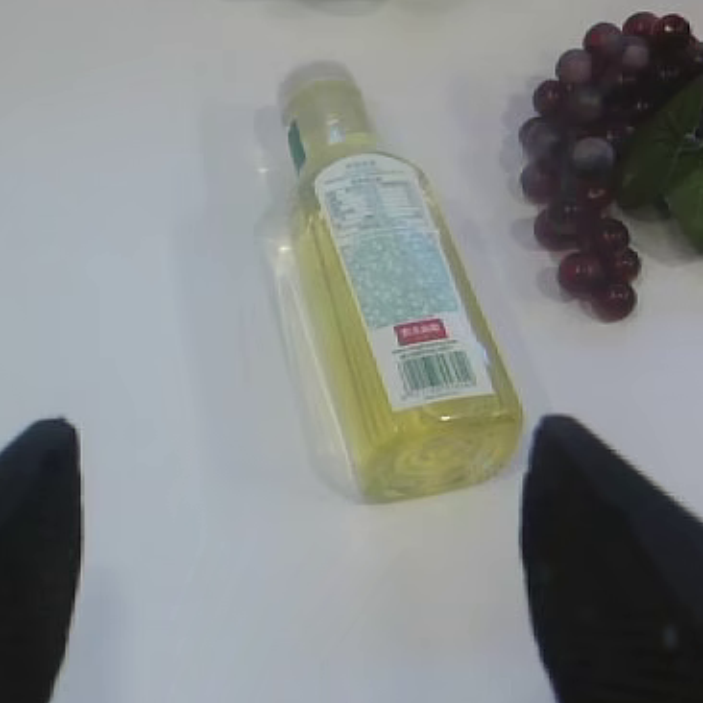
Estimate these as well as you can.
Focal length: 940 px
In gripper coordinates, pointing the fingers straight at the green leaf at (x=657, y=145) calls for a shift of 6.6 inches right and 1.8 inches down.
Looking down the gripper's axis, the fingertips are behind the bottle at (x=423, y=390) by 7.2 inches.
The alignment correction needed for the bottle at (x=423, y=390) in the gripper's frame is 1.8 inches right and 3.7 inches down.
